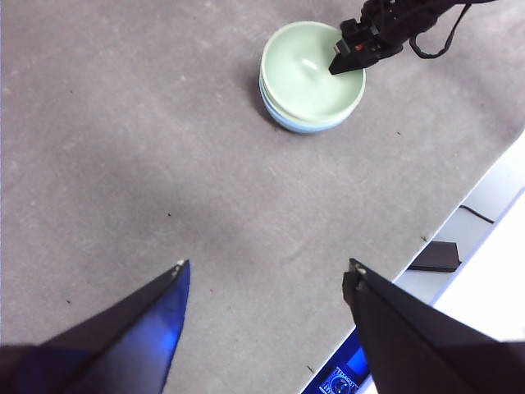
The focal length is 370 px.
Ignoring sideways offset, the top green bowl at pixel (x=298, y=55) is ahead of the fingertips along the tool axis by 44.1 cm.
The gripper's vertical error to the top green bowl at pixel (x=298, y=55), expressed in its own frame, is 7.5 cm up.
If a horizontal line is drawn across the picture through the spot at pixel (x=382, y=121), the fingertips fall below it.
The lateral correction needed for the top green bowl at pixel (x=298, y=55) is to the right.
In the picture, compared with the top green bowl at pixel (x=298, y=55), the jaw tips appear lower.
